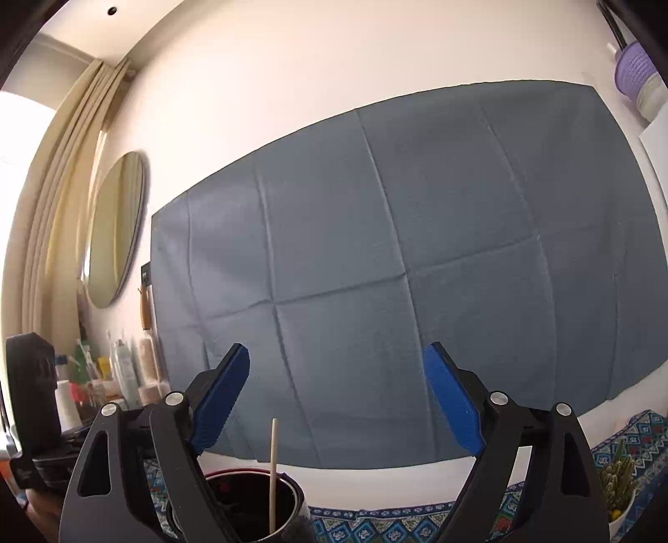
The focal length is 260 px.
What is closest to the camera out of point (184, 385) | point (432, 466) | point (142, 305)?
point (432, 466)

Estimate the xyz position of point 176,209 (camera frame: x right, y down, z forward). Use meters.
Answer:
(-0.379, -0.166, 0.521)

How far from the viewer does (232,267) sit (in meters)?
0.443

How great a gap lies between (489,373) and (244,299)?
15.94 inches

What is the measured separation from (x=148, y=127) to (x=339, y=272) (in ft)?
3.071

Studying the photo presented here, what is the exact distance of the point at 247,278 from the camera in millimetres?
429

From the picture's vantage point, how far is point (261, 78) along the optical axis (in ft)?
1.539

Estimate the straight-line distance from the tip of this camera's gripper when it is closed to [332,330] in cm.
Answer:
24.5

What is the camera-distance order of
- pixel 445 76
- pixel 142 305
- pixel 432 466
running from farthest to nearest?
pixel 142 305 > pixel 445 76 > pixel 432 466

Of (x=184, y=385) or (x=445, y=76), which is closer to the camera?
(x=445, y=76)

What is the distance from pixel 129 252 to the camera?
57.4 cm

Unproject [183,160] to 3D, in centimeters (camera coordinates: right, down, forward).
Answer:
(-39.1, -30.7, 53.4)

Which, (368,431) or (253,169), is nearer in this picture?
(368,431)

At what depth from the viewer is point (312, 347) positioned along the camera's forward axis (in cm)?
37.9

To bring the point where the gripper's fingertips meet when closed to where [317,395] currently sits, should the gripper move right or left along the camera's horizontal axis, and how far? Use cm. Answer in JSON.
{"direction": "left", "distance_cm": 2.6}

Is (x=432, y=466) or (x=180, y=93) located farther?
(x=180, y=93)

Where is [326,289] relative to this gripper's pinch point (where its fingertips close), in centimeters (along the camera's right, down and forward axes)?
(-1.1, -2.0, 24.9)

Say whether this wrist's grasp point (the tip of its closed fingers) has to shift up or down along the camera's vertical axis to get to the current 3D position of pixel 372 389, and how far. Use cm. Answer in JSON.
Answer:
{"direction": "down", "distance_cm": 12.4}

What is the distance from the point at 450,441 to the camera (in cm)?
30.0

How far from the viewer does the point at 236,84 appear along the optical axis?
49.8 cm

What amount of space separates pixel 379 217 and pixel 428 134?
0.164 metres

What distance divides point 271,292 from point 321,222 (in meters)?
0.138

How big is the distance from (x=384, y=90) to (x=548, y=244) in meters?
0.376

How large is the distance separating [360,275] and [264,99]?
45.0 cm

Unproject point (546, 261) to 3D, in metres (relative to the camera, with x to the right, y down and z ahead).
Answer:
(0.303, -0.024, 0.272)

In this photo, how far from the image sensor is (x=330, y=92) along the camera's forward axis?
0.404m

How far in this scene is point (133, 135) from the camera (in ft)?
2.289
